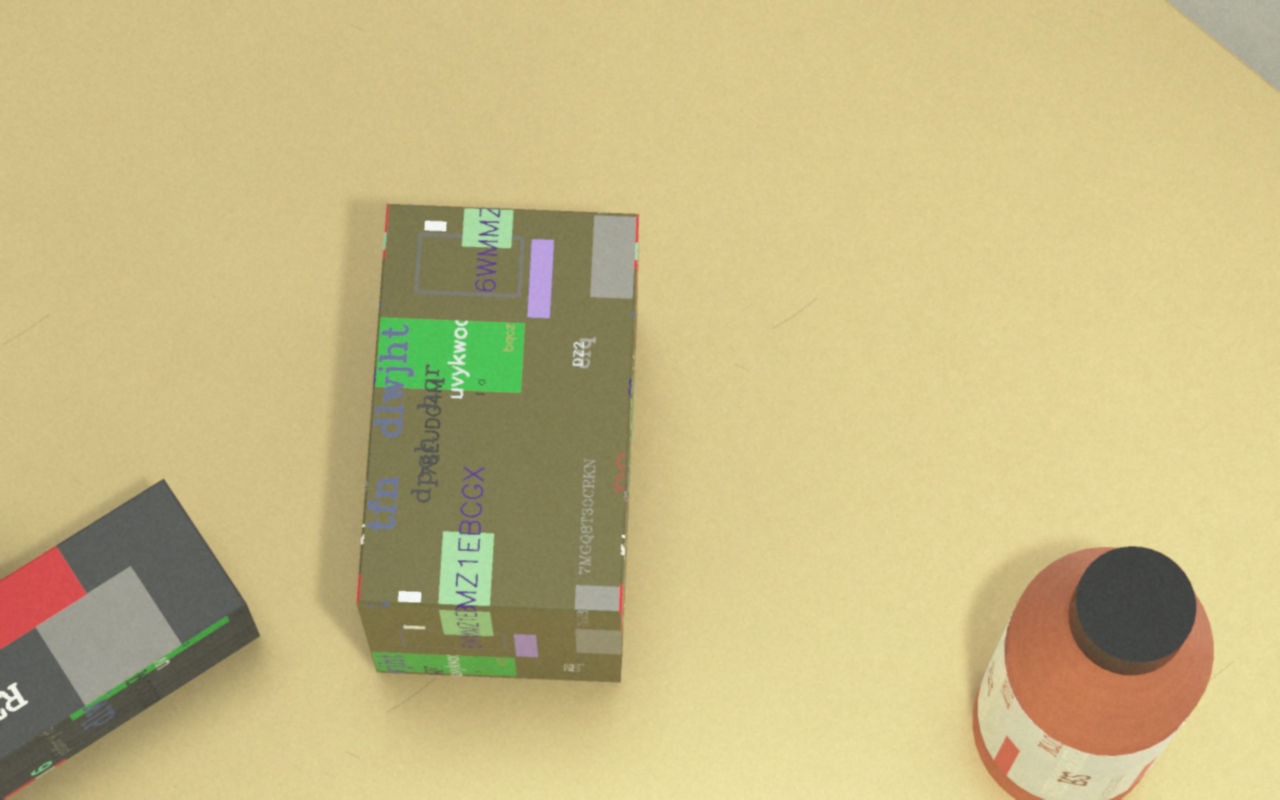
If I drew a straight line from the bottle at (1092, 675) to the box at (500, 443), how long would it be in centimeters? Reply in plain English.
It comes to 17.2 centimeters.
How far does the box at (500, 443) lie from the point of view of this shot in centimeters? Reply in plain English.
Approximately 80.9 centimeters.
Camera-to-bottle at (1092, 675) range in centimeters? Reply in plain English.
Approximately 75.4 centimeters.
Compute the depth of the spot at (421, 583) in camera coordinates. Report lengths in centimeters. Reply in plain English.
Roughly 79.6 centimeters from the viewpoint.
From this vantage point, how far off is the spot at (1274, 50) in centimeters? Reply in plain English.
I'd say 104.2 centimeters.
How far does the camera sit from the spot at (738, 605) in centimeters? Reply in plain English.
The depth is 87.1 centimeters.
